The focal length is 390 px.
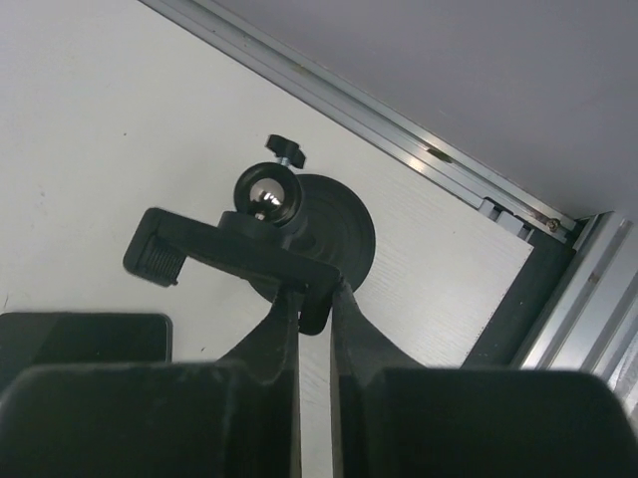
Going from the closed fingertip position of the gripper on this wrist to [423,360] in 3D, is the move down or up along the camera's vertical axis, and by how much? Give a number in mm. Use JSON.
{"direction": "down", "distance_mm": 76}

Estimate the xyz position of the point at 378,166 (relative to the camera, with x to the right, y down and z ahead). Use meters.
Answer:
(0.049, -0.065, 0.327)

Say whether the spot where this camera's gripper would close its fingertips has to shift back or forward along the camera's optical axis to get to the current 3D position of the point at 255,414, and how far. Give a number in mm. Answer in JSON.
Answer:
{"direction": "back", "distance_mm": 105}

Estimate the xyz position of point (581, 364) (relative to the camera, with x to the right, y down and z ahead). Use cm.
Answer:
(20.8, 9.6, 30.6)

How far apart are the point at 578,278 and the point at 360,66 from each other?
0.25 meters

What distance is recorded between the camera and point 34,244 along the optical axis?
33.1cm

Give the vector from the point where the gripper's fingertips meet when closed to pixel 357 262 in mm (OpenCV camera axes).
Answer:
(31, -3, 159)

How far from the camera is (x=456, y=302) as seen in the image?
1.031 ft

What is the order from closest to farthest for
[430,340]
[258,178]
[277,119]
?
1. [258,178]
2. [430,340]
3. [277,119]

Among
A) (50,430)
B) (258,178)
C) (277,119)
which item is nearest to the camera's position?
(50,430)

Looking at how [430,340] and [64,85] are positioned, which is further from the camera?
[64,85]

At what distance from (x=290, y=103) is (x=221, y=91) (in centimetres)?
6.2

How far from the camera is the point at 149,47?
346mm

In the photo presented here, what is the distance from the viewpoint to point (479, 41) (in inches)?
9.29

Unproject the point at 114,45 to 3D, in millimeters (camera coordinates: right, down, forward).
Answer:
(-186, -180, 347)

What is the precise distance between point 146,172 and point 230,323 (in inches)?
5.86

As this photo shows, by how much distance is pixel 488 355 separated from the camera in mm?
316

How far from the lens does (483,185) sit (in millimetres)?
339

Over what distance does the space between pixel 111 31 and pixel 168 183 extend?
0.506ft

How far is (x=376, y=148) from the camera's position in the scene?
1.078ft

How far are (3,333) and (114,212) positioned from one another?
0.436 feet

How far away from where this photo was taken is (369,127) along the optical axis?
341 millimetres

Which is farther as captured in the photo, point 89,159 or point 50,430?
point 89,159

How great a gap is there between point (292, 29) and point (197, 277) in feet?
0.76

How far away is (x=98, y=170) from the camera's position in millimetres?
336

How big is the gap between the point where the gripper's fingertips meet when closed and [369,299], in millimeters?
174

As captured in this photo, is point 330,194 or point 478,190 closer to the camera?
point 330,194
